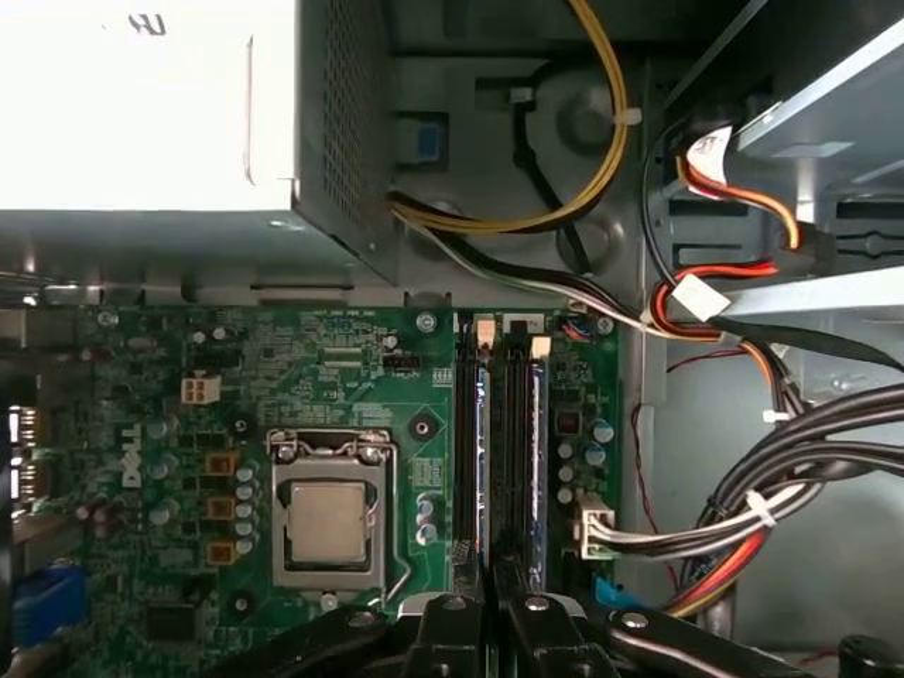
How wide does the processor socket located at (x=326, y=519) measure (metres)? About 0.046 metres
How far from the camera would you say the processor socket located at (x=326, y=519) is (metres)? About 0.227 metres
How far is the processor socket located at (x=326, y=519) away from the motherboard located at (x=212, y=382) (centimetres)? About 7.3 centimetres
